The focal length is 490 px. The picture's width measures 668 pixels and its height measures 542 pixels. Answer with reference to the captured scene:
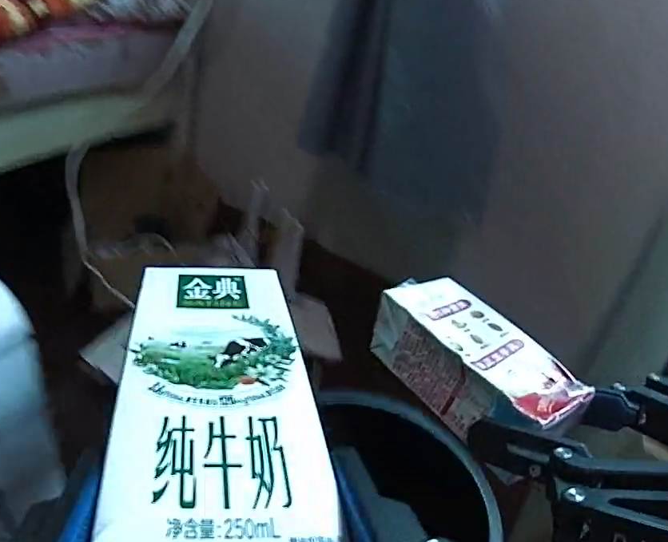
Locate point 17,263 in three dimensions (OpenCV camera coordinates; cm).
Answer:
(-63.8, -3.1, 84.7)

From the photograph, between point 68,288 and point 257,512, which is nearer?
point 257,512

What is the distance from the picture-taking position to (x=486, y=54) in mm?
554

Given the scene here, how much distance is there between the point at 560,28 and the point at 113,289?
838 millimetres

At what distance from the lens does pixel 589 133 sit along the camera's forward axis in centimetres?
67.6

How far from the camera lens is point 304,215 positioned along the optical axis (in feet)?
3.257

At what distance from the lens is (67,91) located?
2.302 feet

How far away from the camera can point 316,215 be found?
3.215ft

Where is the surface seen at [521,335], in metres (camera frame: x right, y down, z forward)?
(0.094, 0.029, 0.229)

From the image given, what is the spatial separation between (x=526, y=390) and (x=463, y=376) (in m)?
0.029

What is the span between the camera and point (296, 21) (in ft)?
2.734

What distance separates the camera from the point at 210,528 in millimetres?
82

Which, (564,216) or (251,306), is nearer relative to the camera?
(251,306)

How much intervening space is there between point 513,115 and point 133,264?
0.678 m

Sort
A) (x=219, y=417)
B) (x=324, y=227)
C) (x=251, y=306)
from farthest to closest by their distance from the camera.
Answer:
(x=324, y=227)
(x=251, y=306)
(x=219, y=417)

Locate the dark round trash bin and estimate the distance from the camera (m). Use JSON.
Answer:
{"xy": [463, 469], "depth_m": 0.393}

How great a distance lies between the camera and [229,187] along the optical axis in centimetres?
105.5

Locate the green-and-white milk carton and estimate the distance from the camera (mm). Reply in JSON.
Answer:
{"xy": [220, 429], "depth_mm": 107}

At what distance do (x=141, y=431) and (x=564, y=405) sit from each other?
16.7 centimetres
